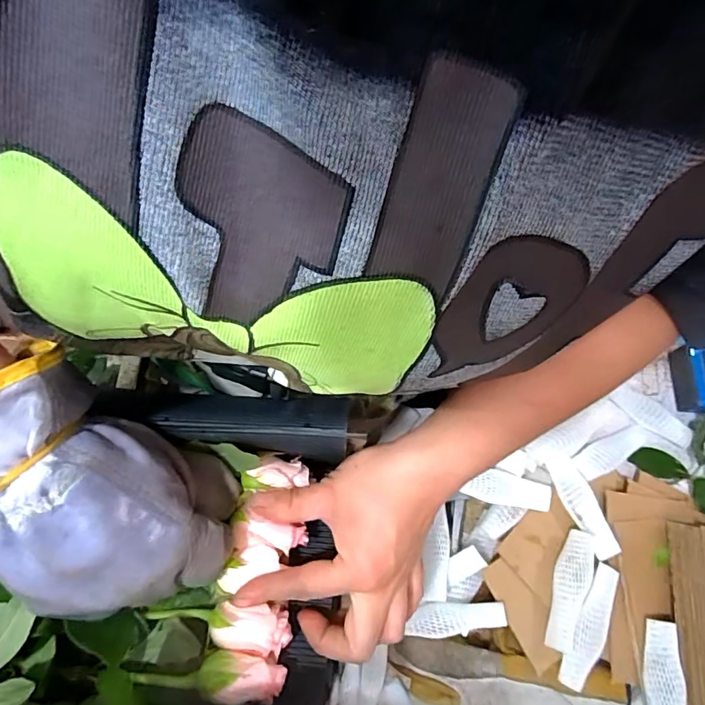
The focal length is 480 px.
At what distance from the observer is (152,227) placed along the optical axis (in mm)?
141

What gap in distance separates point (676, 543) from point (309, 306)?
40.2cm

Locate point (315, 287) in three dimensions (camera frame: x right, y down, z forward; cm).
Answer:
(-1.1, -2.0, 14.8)

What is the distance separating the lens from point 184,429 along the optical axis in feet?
0.891

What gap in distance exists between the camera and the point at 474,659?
360mm

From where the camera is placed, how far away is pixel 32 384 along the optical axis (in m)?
0.202

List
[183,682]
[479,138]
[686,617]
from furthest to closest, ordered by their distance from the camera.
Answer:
[686,617], [183,682], [479,138]

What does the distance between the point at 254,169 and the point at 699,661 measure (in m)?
0.461

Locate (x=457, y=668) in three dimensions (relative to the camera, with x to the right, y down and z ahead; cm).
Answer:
(7.9, 23.7, 36.1)

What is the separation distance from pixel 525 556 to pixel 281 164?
38.0 cm

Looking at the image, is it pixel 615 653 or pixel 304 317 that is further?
pixel 615 653

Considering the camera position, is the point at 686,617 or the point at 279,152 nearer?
the point at 279,152

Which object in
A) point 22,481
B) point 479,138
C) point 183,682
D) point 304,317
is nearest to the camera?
point 479,138

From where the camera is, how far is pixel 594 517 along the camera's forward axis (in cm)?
39.5

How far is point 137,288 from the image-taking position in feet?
0.523

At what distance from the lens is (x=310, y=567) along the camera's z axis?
275 mm

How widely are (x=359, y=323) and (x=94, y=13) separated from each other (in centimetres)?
10.7

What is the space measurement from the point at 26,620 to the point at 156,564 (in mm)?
97

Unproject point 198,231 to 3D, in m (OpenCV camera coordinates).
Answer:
(-0.047, -0.037, 0.146)

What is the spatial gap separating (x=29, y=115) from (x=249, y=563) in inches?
9.63

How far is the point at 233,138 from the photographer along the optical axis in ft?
0.444

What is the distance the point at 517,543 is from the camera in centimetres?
40.3

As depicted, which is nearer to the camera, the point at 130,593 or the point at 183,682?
the point at 130,593
